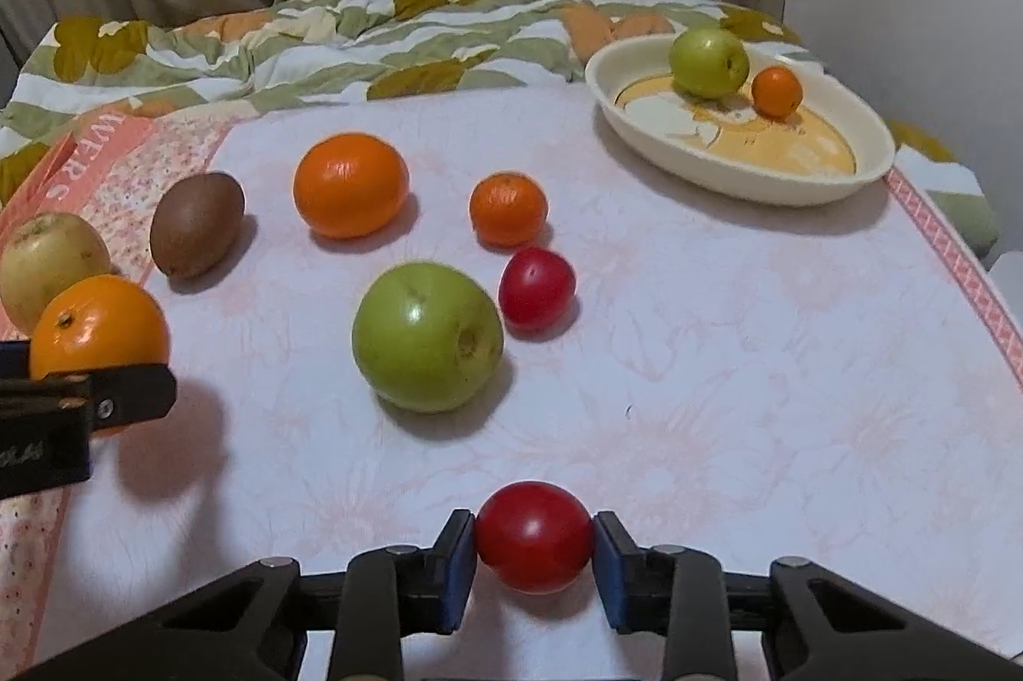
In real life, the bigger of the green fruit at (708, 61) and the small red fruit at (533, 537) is the green fruit.
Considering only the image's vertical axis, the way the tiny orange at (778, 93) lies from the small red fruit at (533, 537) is up.
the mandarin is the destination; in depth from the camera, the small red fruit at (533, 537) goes farther
